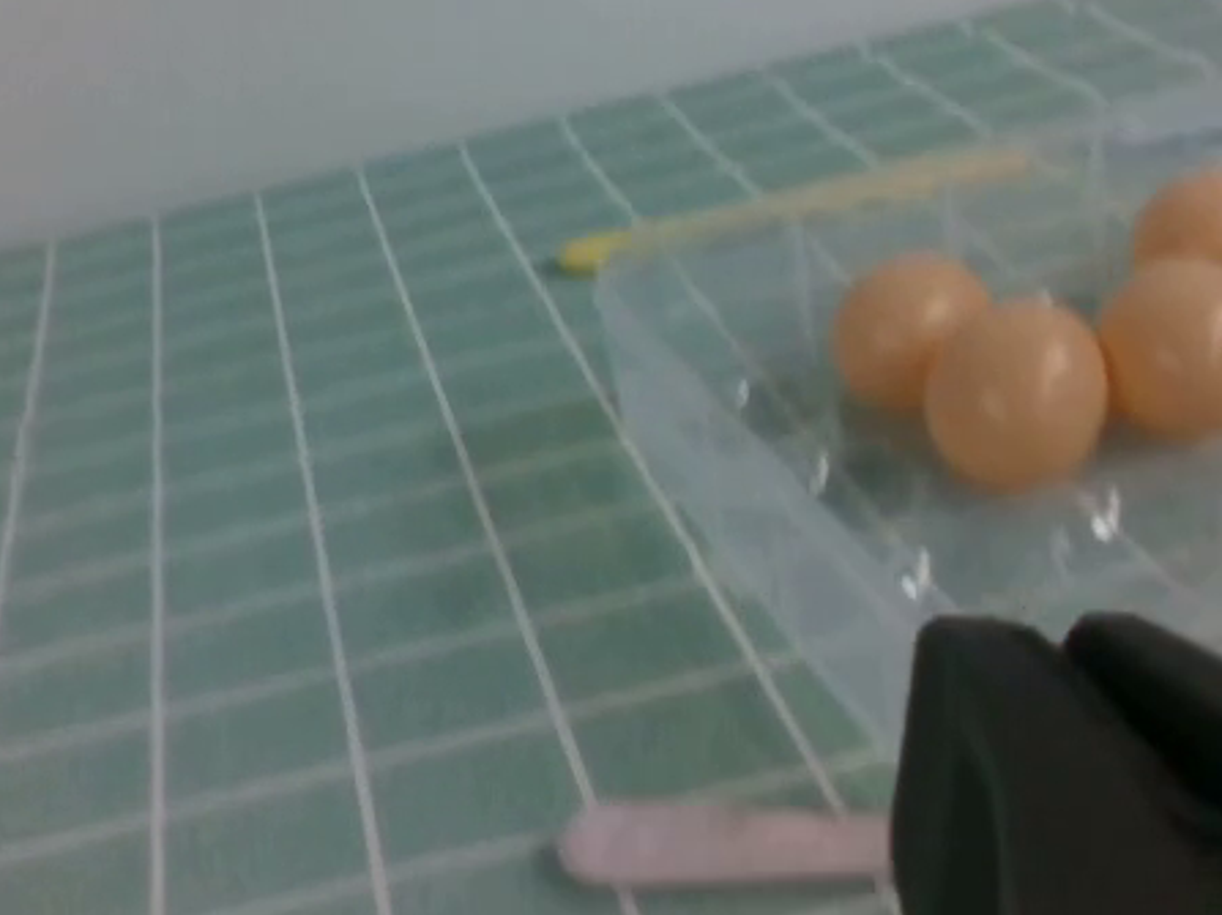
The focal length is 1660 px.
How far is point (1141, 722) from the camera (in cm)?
9.7
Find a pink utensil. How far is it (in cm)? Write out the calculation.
Location: (714, 839)
Edge pixels: (721, 804), (721, 886)
Apparent size = 886 − 804 = 82 px
Physical size ≈ 1.7 cm
Distance from the camera = focal length × physical size / apparent size = 1660 × 1.7 / 82 = 34.4 cm
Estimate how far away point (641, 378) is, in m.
0.422
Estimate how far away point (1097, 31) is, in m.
0.737
